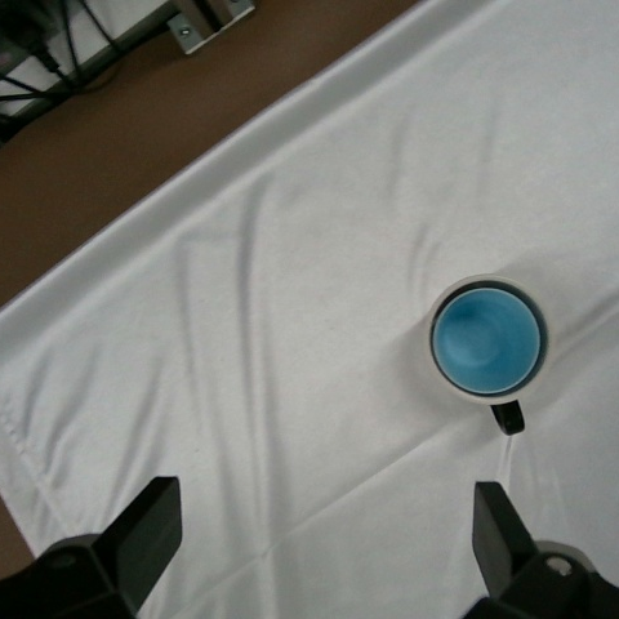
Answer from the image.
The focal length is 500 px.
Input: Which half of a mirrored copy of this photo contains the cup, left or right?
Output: Left.
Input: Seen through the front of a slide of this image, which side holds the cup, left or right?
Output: Right.
